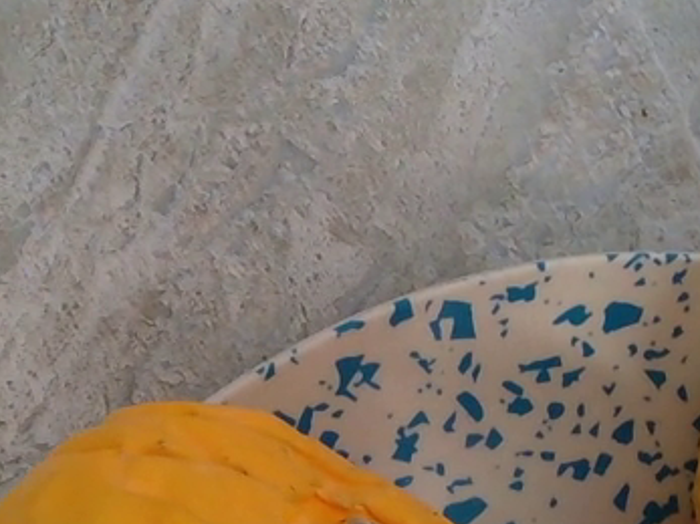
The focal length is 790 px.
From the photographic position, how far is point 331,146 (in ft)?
0.440

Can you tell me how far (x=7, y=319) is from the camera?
11.7cm

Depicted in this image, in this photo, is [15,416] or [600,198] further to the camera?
[600,198]

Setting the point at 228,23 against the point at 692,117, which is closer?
the point at 228,23

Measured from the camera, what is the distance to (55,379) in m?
0.118

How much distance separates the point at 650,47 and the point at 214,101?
80 millimetres

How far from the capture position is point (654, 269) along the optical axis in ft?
0.433

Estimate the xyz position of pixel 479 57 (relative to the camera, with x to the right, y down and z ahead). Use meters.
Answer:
(0.022, -0.035, 0.143)

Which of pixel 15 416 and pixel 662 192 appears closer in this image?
pixel 15 416

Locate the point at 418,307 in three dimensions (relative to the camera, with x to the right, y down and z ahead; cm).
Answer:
(1.0, 0.7, 12.1)

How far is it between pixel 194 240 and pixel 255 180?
0.014m

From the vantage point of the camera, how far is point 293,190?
0.432 feet

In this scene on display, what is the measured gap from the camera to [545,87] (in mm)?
146

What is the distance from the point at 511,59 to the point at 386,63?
0.075 ft

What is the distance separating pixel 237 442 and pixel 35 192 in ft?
0.195

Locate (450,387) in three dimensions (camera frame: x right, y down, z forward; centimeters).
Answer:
(1.6, 2.0, 12.6)

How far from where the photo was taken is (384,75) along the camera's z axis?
138mm

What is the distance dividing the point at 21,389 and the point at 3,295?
15mm

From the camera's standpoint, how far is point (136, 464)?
0.258 ft

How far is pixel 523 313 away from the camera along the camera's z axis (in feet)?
0.420
